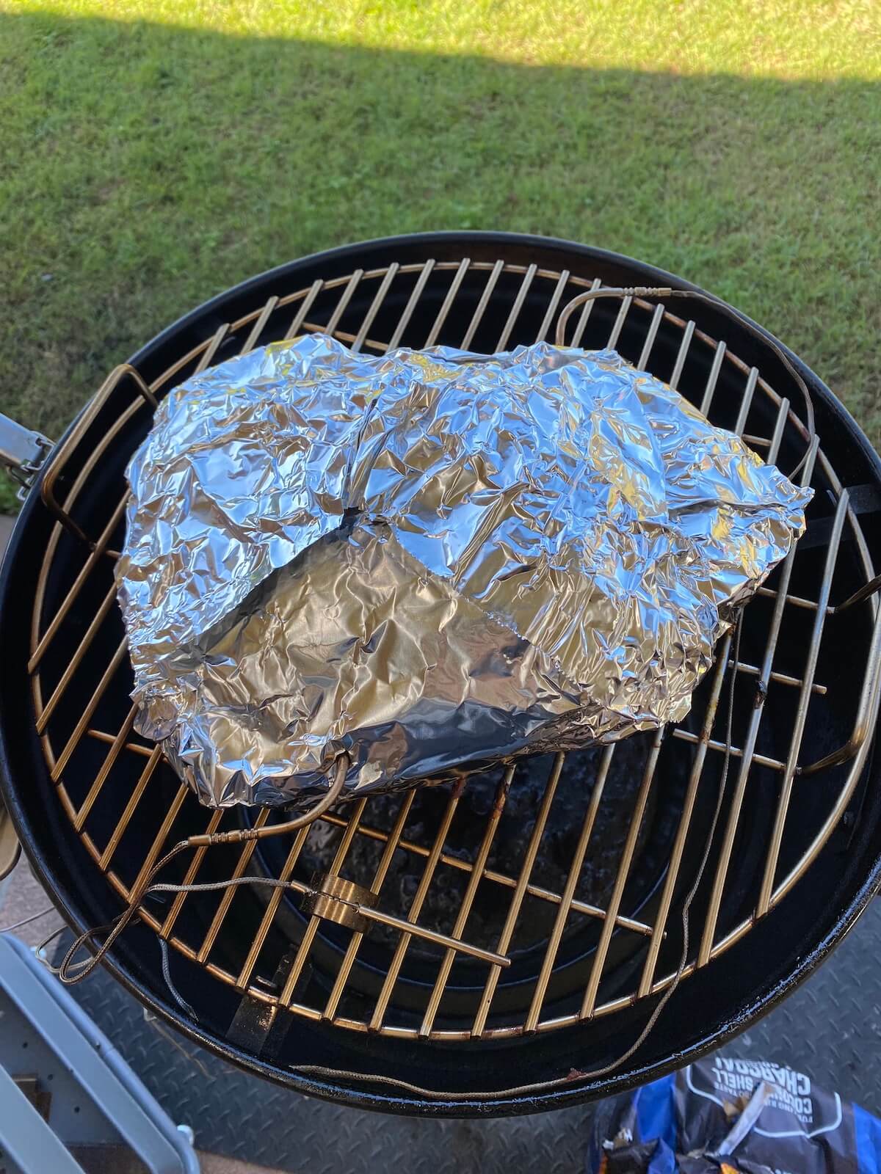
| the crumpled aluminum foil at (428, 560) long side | 33.0 cm. |
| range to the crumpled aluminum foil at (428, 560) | 43.1 cm. |
